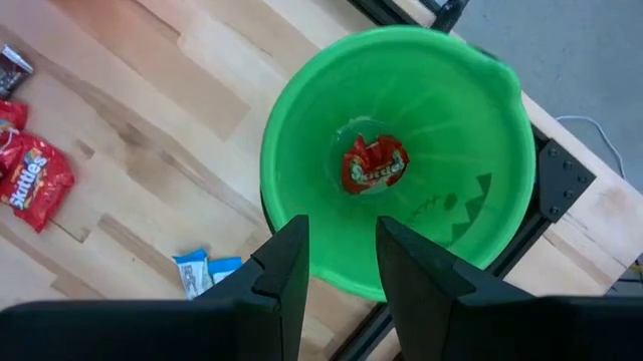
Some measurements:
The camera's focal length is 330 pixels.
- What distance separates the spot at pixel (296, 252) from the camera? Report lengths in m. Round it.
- The depth is 0.08 metres.
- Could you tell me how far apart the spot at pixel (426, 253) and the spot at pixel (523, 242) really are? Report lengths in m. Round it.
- Looks like 0.31 metres.
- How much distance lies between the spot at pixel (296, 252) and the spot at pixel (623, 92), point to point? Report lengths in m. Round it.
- I get 1.56 metres.
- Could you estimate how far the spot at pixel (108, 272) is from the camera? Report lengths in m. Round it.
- It's roughly 0.34 metres from the lens.
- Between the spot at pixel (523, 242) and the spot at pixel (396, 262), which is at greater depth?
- The spot at pixel (523, 242) is the more distant one.
